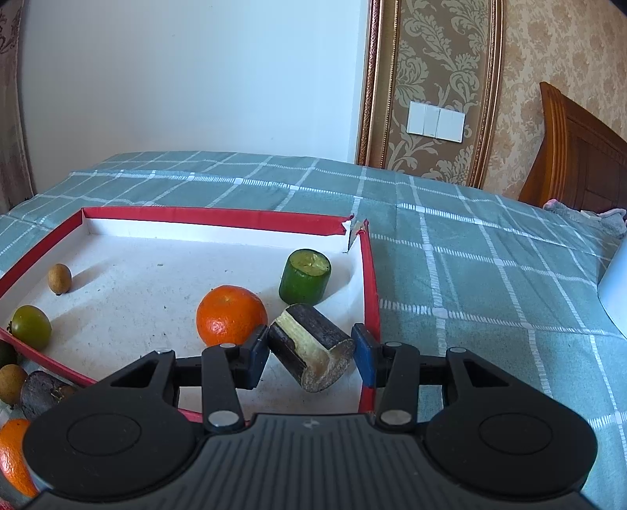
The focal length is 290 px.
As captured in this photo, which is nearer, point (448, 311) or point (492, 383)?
point (492, 383)

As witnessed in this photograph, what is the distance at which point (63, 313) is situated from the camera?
0.176 m

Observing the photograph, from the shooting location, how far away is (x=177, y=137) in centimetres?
76.2

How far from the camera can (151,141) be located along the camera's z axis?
0.759 meters

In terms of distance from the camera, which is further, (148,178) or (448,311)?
(148,178)

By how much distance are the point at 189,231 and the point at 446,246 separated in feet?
0.905

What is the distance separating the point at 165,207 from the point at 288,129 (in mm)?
599

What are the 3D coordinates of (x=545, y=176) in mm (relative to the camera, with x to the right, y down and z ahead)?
(756, -261, 710)

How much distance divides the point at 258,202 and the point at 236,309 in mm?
234

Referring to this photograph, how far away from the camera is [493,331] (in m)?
0.198

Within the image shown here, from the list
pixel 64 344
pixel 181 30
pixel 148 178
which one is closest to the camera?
pixel 64 344

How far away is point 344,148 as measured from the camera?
2.676 feet

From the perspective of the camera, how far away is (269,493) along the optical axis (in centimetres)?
3.5

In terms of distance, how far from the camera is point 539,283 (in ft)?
0.850

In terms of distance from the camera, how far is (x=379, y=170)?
20.97 inches

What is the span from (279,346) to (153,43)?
92.7 centimetres

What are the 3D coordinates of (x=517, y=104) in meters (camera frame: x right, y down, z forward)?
(0.671, -0.498, 0.699)

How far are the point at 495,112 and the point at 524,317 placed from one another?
0.759 metres

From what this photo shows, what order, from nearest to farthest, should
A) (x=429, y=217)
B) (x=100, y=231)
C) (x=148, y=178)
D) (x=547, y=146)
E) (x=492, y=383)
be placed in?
(x=492, y=383) < (x=100, y=231) < (x=429, y=217) < (x=148, y=178) < (x=547, y=146)

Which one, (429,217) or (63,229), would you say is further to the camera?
(429,217)

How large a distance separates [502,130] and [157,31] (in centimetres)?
110.7

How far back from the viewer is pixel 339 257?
0.869 ft

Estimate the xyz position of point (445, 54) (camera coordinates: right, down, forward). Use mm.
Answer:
(353, -535, 592)
